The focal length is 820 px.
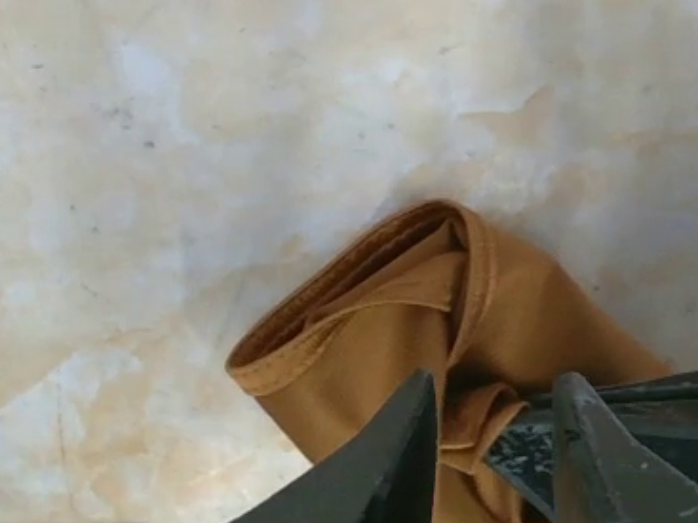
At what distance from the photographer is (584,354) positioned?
22.1 centimetres

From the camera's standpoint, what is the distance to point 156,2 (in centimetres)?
20.6

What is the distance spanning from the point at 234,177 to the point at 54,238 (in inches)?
1.74

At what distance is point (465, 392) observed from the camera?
21.1cm

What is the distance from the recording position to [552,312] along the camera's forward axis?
0.712 ft

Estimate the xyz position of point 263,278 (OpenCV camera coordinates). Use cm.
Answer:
(-2.1, 0.5, 22.0)

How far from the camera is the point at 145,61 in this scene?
8.16 inches

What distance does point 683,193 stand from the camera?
238 mm

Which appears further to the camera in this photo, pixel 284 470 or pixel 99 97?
pixel 284 470

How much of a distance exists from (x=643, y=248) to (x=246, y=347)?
120mm

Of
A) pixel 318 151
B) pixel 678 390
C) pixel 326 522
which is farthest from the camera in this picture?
pixel 318 151

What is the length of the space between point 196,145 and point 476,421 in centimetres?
9.7

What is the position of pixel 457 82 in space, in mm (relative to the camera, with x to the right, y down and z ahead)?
(30, -48, 221)

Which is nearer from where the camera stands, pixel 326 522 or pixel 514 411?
pixel 326 522

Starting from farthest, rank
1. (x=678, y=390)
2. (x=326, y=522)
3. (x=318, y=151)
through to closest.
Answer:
(x=318, y=151), (x=678, y=390), (x=326, y=522)

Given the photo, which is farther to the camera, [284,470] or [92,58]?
[284,470]

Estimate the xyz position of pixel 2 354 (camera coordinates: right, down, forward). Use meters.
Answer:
(-0.081, 0.023, 0.212)

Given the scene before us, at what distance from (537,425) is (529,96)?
0.090 m

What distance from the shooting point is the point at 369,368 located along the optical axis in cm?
20.1

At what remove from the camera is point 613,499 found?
0.085m

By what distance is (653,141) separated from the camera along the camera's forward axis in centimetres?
23.4

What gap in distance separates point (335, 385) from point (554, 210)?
0.272 ft

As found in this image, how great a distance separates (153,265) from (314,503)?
5.36 inches
